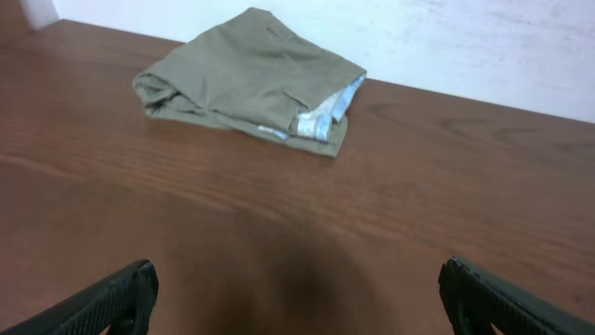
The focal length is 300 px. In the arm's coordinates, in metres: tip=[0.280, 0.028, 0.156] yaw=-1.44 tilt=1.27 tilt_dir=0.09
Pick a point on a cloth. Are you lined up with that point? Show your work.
Cloth: pixel (248, 80)
Where the gripper would land if it went straight down: below the image
Gap right in the image ≈ -0.057 m
Gap up in the image ≈ 0.355 m
Image right, in the arm's axes = (cos(yaw), sin(yaw)) = (cos(-1.44), sin(-1.44)) = (0.130, -0.991)
Image up, in the arm's axes = (-sin(yaw), cos(yaw)) = (0.991, 0.130)
Move = gap right × image right + gap up × image up = -0.057 × (0.130, -0.991) + 0.355 × (0.991, 0.130) = (0.344, 0.103) m
Target = tip + move = (0.280, 0.028) + (0.344, 0.103) = (0.624, 0.131) m
Distance to move = √(0.344² + 0.103²) = 0.359 m
Lined up (within 0.02 m)? 0.359 ≥ 0.02, so no
